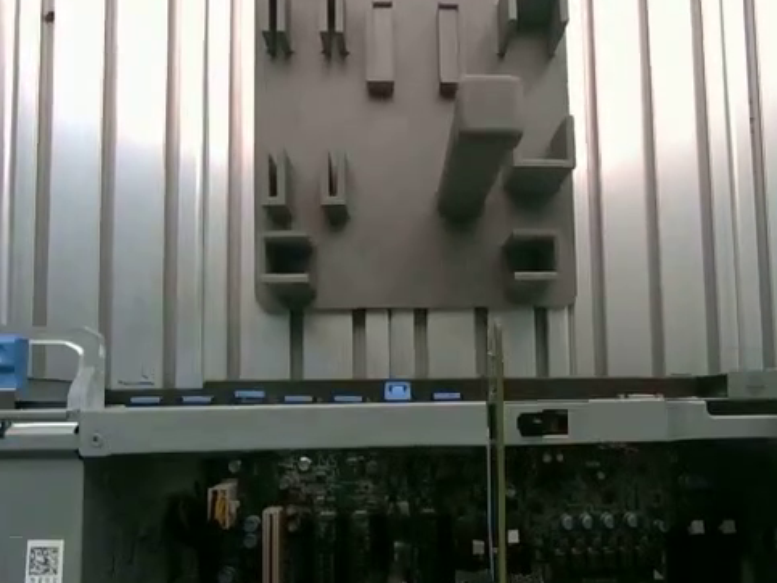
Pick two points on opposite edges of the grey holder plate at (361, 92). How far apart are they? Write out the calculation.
Actual size ≈ 20.1 cm
Edge pixels: (256, 143), (573, 139)
Size in pixels = √((573 - 256)² + (143 - 139)²) = 317 px
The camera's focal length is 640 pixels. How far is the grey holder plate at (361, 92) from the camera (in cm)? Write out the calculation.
Depth = focal length × actual size / size in pixels = 640 × 20.1 / 317 = 40.6 cm
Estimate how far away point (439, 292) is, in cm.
41.3
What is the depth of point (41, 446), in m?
0.230
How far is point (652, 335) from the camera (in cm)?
42.9
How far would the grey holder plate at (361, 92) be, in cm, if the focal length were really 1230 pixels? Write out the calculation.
Depth = focal length × actual size / size in pixels = 1230 × 20.1 / 317 = 78.0 cm
